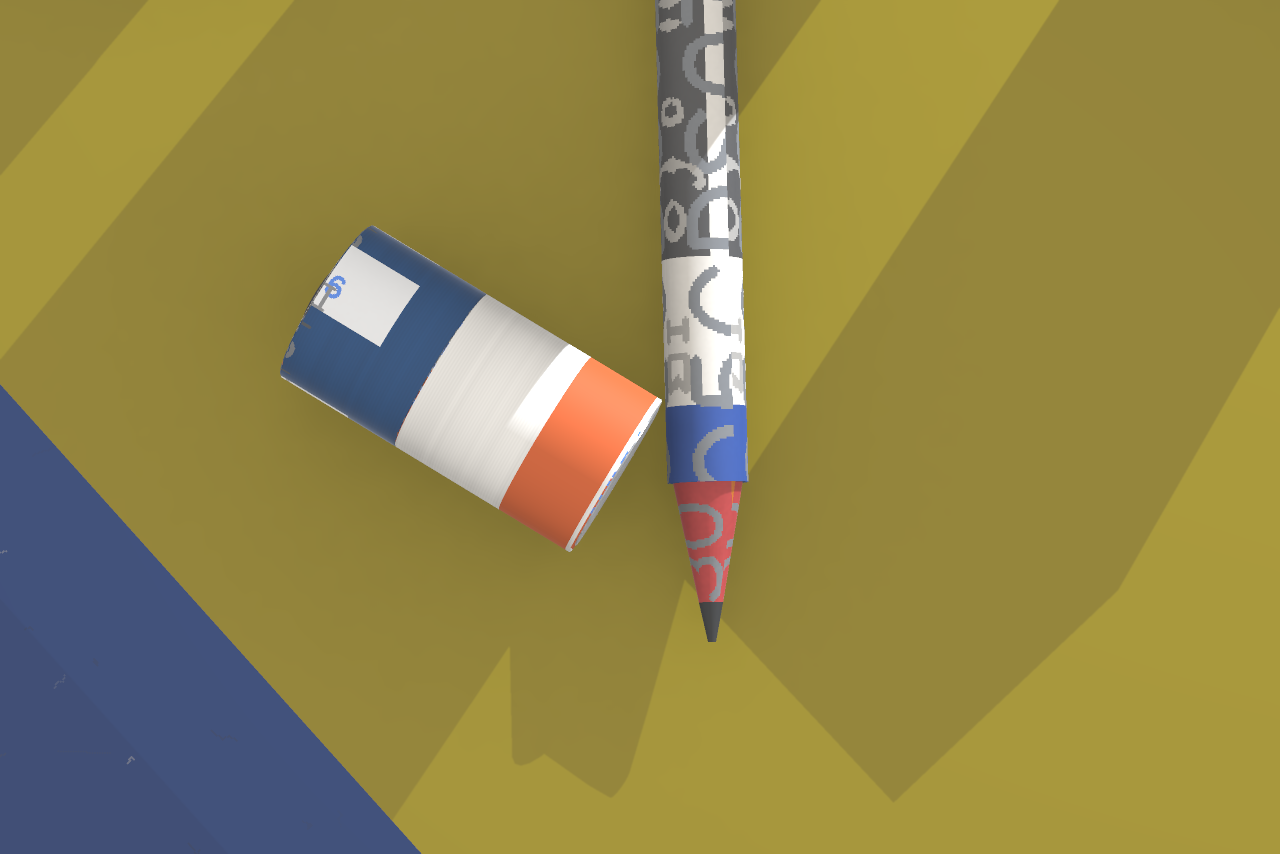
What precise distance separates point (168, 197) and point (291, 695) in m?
0.08

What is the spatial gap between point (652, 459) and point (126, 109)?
96 millimetres

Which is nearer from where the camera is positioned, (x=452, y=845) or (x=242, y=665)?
(x=452, y=845)

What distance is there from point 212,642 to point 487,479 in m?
0.60

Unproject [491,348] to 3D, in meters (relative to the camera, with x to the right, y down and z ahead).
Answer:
(-0.021, -0.011, 0.436)

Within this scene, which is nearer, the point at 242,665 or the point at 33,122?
the point at 33,122

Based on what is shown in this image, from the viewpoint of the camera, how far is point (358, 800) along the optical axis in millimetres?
1017

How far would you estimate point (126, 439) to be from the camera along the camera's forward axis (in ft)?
1.51

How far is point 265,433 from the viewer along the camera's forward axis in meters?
0.46

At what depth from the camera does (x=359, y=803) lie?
1.02 meters

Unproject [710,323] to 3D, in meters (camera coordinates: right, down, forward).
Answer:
(0.010, -0.015, 0.449)

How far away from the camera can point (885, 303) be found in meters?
0.46

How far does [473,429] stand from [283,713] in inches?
23.58

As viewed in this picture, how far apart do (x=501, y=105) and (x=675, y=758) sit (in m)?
0.10

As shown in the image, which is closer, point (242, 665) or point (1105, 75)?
point (1105, 75)

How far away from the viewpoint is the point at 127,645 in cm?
102.0

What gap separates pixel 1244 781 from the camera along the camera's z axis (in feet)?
1.50

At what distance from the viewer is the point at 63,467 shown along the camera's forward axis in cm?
102.4

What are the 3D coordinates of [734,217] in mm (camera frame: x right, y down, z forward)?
(14, -31, 453)

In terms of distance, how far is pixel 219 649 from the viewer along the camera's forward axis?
102.0 centimetres

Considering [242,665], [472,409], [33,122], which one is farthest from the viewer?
[242,665]

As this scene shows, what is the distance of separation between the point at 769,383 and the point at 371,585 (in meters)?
0.07

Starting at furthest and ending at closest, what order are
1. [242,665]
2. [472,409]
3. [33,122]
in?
1. [242,665]
2. [33,122]
3. [472,409]
